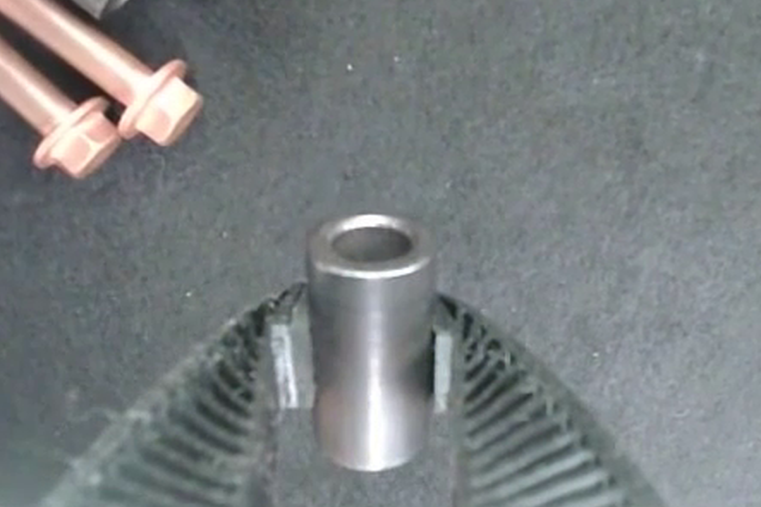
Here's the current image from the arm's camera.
Q1. How long is the sleeve at (371, 305), measured along its longest visible side?
A1. approximately 0.041 metres

Q2. Edge to edge, how wide is the sleeve at (371, 305)?
A2. approximately 0.018 metres

